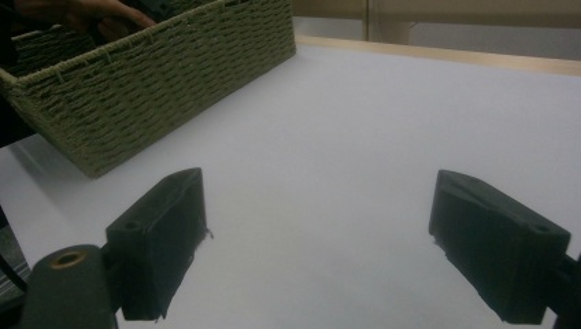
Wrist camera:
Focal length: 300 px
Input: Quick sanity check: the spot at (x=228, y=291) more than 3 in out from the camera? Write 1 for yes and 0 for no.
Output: 1
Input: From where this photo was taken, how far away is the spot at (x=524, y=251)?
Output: About 0.064 m
